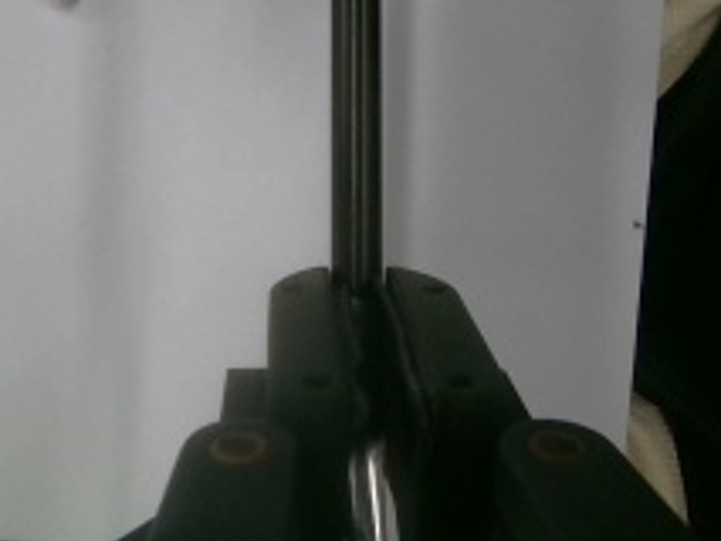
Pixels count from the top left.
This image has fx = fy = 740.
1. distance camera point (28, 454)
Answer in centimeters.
16.3 centimetres or so.
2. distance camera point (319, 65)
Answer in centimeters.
The camera is 18.7 centimetres from point (319, 65).
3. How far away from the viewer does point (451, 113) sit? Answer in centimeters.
I'd estimate 19.1 centimetres.
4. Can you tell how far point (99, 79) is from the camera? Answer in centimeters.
17.7 centimetres.
